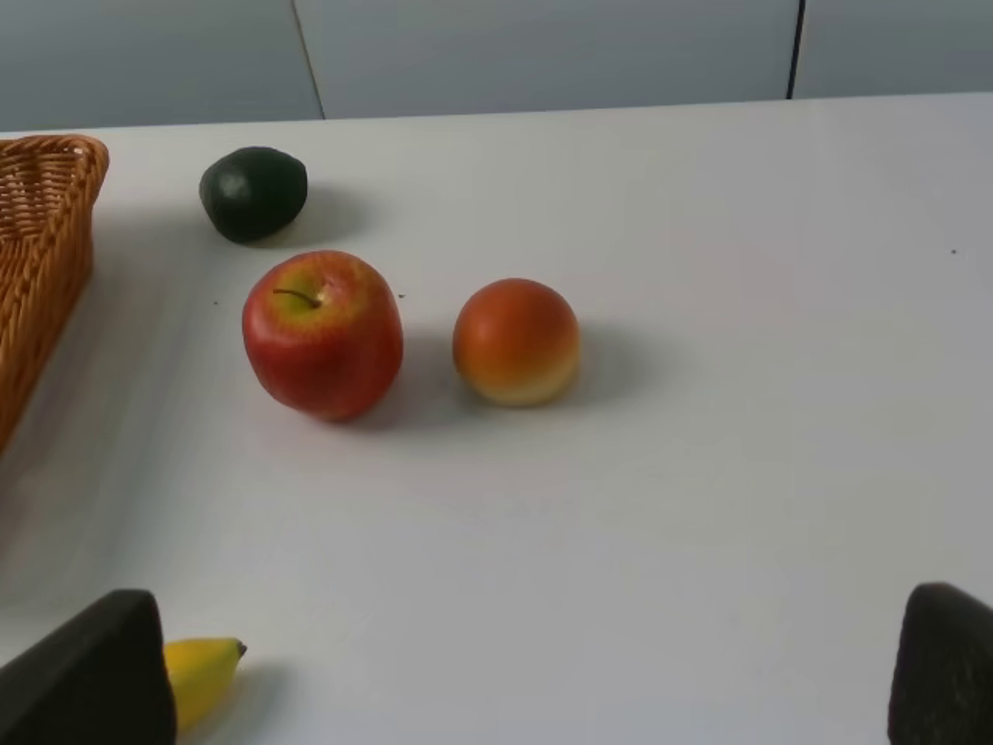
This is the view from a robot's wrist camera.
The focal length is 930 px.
will need to grip the fruit seen at (321, 332), how wide is it
Measure in centimetres.
7.6 cm

The fruit seen at (321, 332) — depth? Measure in centimetres.
44.3 cm

